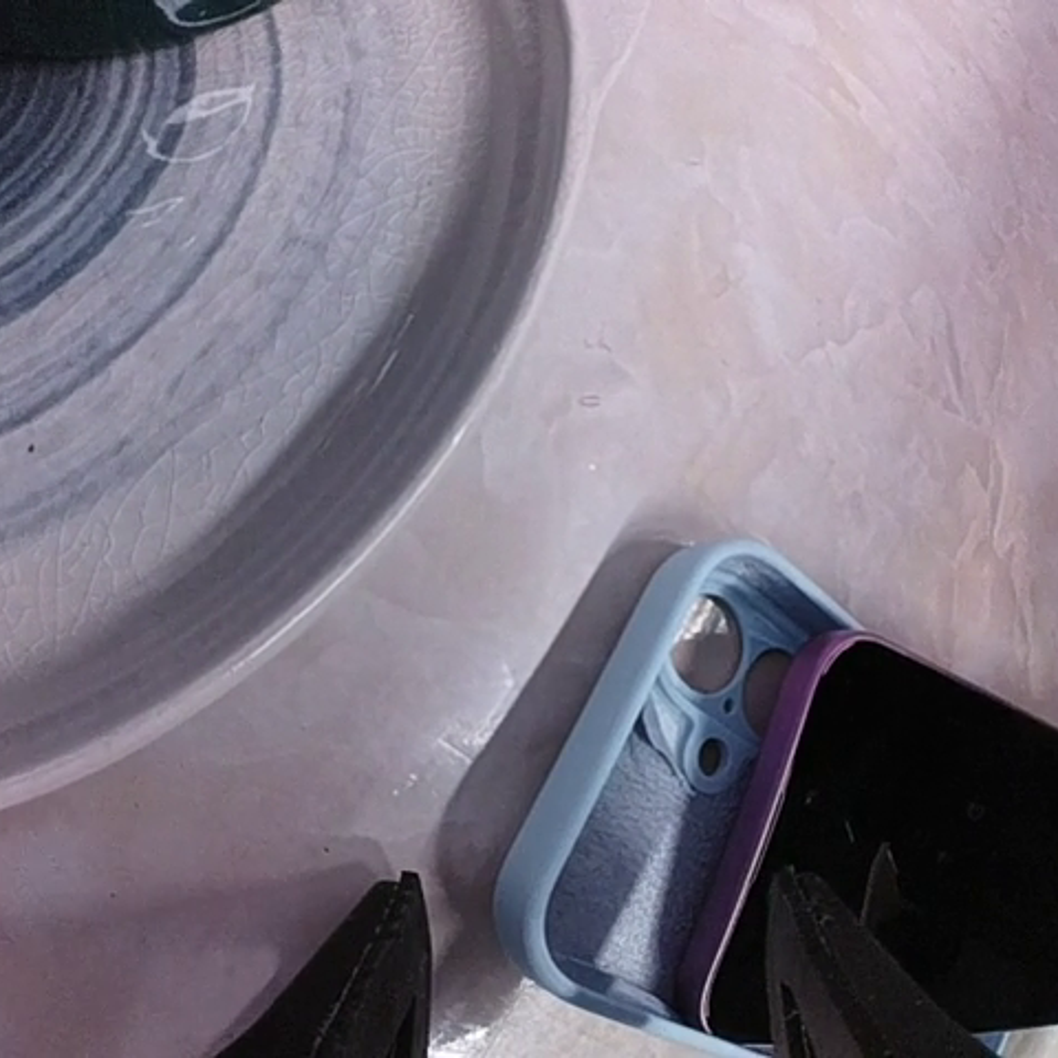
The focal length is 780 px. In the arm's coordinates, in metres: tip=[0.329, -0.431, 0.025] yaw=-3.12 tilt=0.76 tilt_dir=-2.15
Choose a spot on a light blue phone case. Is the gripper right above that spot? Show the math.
Light blue phone case: at (640, 805)
Going straight down, the gripper lands at: (561, 895)
Gap right in the image ≈ 0.013 m
Gap up in the image ≈ 0.013 m
Image right, in the arm's axes = (cos(yaw), sin(yaw)) = (cos(-3.12), sin(-3.12)) = (-1.000, -0.022)
Image up, in the arm's axes = (-sin(yaw), cos(yaw)) = (0.022, -1.000)
Move = gap right * image right + gap up * image up = 0.013 * (-1.000, -0.022) + 0.013 * (0.022, -1.000) = (-0.013, -0.013) m
New position = tip + move = (0.329, -0.431) + (-0.013, -0.013) = (0.316, -0.444) m
Length of the move = sqrt((-0.013)^2 + (-0.013)^2) = 0.018 m
Lined up (within 0.02 m)? 0.018 < 0.02, so yes
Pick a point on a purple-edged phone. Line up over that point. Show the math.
Purple-edged phone: at (959, 838)
Going straight down, the gripper lands at: (561, 895)
Gap right in the image ≈ 0.075 m
Gap up in the image ≈ -0.003 m
Image right, in the arm's axes = (cos(yaw), sin(yaw)) = (cos(-3.12), sin(-3.12)) = (-1.000, -0.022)
Image up, in the arm's axes = (-sin(yaw), cos(yaw)) = (0.022, -1.000)
Move = gap right * image right + gap up * image up = 0.075 * (-1.000, -0.022) + (-0.003) * (0.022, -1.000) = (-0.075, 0.001) m
New position = tip + move = (0.329, -0.431) + (-0.075, 0.001) = (0.254, -0.430) m
Length of the move = sqrt((-0.075)^2 + 0.001^2) = 0.075 m
Lined up before the move (within 0.02 m)? 0.075 >= 0.02, so no
